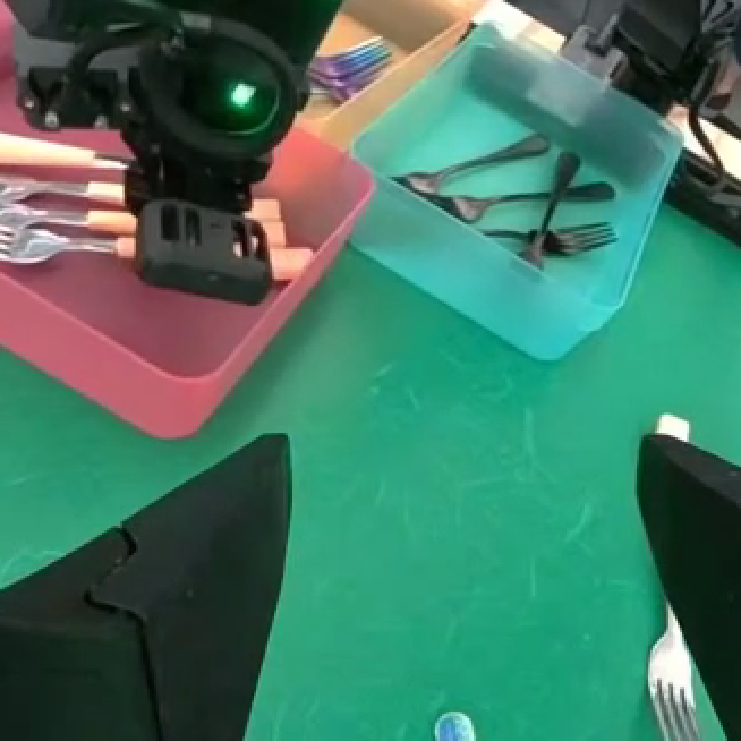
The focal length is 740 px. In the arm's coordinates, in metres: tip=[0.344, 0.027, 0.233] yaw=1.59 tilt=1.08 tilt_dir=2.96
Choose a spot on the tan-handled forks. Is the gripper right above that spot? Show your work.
Tan-handled forks: pixel (7, 198)
Spot straight below the gripper: below the image
Gap right in the image ≈ -0.156 m
Gap up in the image ≈ 0.260 m
Image right, in the arm's axes = (cos(yaw), sin(yaw)) = (cos(1.59), sin(1.59)) = (-0.019, 1.000)
Image up, in the arm's axes = (-sin(yaw), cos(yaw)) = (-1.000, -0.019)
Move = gap right × image right + gap up × image up = -0.156 × (-0.019, 1.000) + 0.260 × (-1.000, -0.019) = (-0.257, -0.161) m
Target = tip + move = (0.344, 0.027) + (-0.257, -0.161) = (0.087, -0.134) m
Length of the move = √((-0.257)² + (-0.161)²) = 0.303 m
Lined up (within 0.02 m)? 0.303 ≥ 0.02, so no
